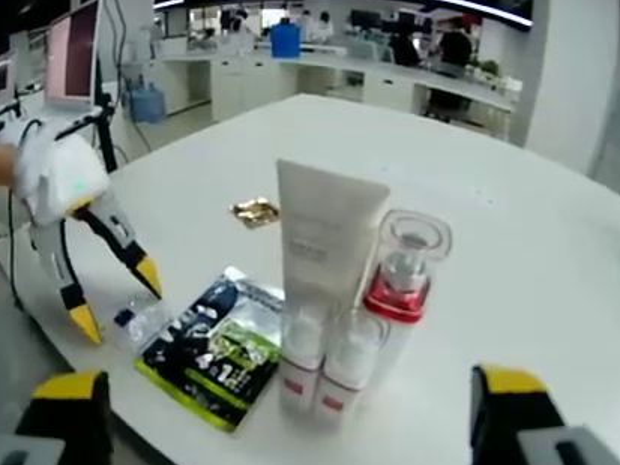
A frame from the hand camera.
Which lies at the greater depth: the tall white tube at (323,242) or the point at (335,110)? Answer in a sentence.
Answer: That would be the point at (335,110).
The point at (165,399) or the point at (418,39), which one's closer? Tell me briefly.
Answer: the point at (165,399)
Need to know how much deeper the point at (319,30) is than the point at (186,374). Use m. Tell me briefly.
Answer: by 4.393 m
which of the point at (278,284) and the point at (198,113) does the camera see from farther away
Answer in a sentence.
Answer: The point at (198,113) is farther.
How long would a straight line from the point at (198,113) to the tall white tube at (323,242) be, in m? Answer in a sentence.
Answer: It comes to 3.725 m.
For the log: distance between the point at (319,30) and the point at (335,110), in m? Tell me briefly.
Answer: 4.774 m
